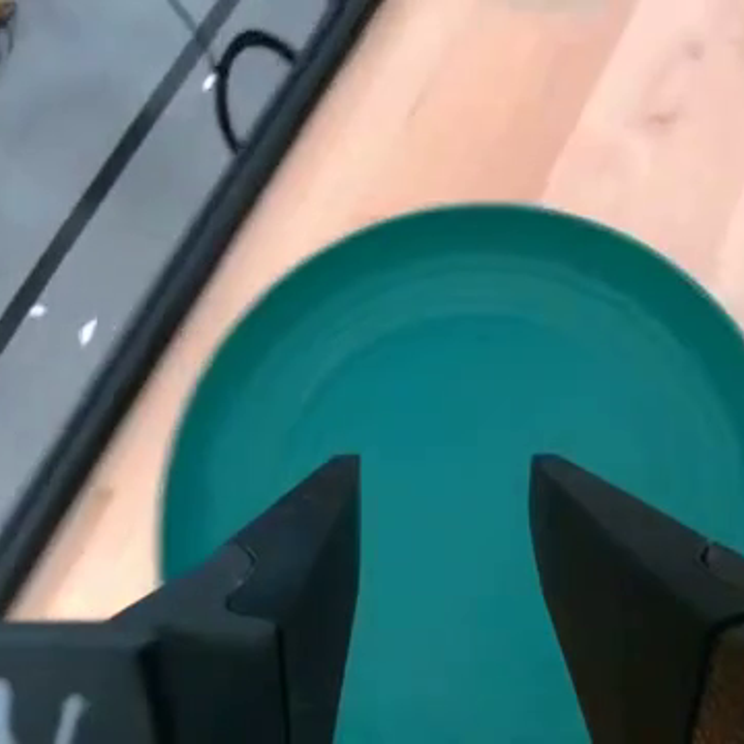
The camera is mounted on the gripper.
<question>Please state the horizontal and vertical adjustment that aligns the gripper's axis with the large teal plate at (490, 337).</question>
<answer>Right: 39 millimetres, down: 33 millimetres.</answer>
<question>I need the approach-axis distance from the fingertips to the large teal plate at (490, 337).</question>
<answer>~203 millimetres.</answer>
